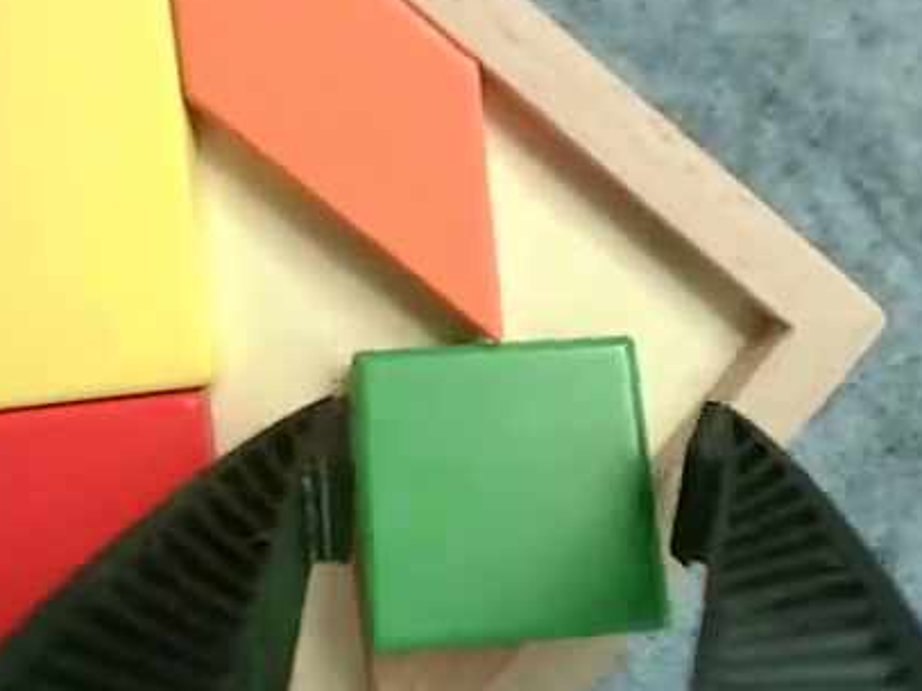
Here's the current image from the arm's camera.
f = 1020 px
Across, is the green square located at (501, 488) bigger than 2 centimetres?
yes
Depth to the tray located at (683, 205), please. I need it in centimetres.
12.8 centimetres
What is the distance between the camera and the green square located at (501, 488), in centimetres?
11.9 centimetres
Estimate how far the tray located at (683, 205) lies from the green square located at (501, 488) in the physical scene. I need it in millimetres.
42 millimetres
